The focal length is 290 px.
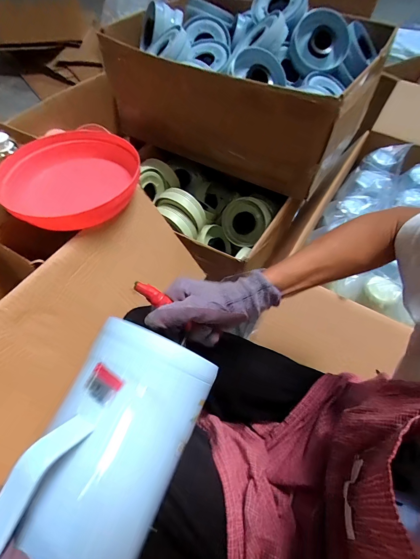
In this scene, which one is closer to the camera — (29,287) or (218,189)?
(29,287)

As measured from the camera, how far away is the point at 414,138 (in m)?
1.082

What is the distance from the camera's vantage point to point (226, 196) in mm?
984

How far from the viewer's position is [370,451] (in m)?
0.256

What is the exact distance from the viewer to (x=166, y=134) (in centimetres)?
79.8

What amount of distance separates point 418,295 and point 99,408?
32.3cm

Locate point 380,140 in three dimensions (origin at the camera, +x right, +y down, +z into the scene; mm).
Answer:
(573, -468, 958)

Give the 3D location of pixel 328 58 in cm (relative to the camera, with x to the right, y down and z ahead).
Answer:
(28.0, -52.4, 67.5)

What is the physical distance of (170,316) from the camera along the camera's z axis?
11.91 inches

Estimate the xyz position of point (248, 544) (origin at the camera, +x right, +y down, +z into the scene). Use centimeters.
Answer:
(4.2, 29.1, 31.4)

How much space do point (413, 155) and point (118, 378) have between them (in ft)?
3.643

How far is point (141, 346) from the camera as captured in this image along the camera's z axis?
0.257m

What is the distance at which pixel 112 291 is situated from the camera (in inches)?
19.40

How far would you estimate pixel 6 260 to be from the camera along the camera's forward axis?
1.615 ft

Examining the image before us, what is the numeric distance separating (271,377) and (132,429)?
0.236 meters

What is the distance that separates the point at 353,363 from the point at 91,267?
0.534 meters

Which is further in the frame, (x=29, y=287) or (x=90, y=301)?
(x=90, y=301)

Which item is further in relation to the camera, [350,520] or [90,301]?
[90,301]

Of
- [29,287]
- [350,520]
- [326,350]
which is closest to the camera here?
[350,520]

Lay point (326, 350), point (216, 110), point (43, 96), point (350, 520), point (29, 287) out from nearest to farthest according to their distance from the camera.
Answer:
1. point (350, 520)
2. point (29, 287)
3. point (326, 350)
4. point (216, 110)
5. point (43, 96)

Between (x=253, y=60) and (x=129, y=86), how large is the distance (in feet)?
1.027

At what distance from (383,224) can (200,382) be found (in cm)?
29.0

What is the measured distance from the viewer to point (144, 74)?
0.676m
